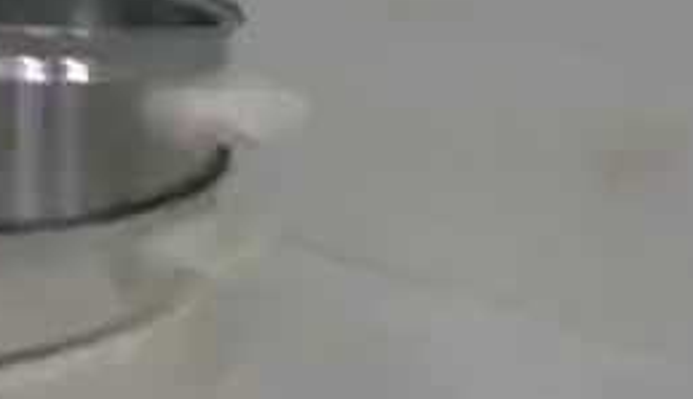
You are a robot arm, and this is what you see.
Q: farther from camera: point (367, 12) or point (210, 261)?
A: point (367, 12)
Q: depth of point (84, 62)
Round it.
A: about 35 cm
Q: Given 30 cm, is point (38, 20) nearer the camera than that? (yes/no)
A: no
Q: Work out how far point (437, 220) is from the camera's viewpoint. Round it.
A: about 73 cm
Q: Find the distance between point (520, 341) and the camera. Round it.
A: about 62 cm
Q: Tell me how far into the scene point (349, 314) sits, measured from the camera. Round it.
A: about 65 cm
